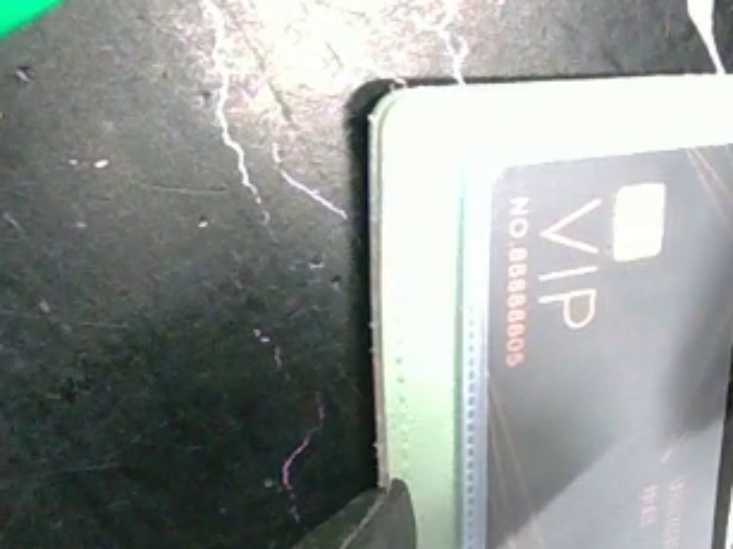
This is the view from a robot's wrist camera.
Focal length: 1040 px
How far does the camera sit from pixel [376, 459]? Use centimetres. No need to be exact. Return JSON.
=> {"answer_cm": 15}
Need depth of pixel [337, 361] from the camera. Use centimetres. No need to be exact. Return JSON.
=> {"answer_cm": 15}
What's the distance between pixel [404, 344] and pixel [667, 82]? Use centimetres. No need to be exact. Return JSON.
=> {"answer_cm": 6}
At what distance from the camera does pixel [667, 82] appear? Use centimetres. No need to be exact. Return JSON.
=> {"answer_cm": 15}
Depth to pixel [127, 292], please. Use centimetres. No need to be exact. Return JSON.
=> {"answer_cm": 13}
what is distance of pixel [442, 347] to the camera
Use centimetres. No need to be exact. Return JSON.
=> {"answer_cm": 14}
Give me the range from the camera to pixel [693, 192]. Use centimetres. No need to be exact. Return JSON.
=> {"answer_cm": 16}
